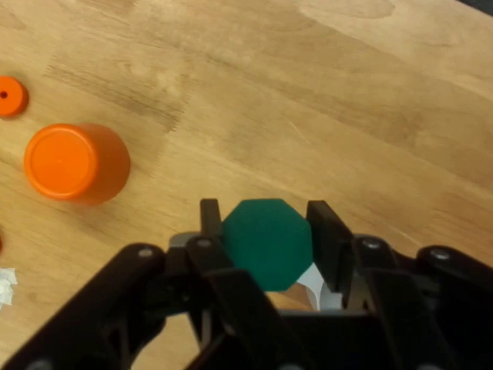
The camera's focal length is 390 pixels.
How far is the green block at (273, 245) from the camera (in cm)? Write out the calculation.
Actual size: about 3.9 cm
Endpoints: (234, 209), (304, 273)
Apparent size = sqrt((304 - 234)^2 + (273 - 209)^2) = 95 px
Distance from the camera = focal length * actual size / apparent size = 390 * 3.9 / 95 = 16.0 cm
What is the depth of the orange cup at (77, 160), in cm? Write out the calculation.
Actual size: about 5.8 cm
Endpoints: (77, 125), (77, 202)
Apparent size = 202 - 125 = 77 px
Distance from the camera = focal length * actual size / apparent size = 390 * 5.8 / 77 = 29.4 cm
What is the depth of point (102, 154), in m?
0.30
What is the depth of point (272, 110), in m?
0.37
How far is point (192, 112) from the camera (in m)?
0.37
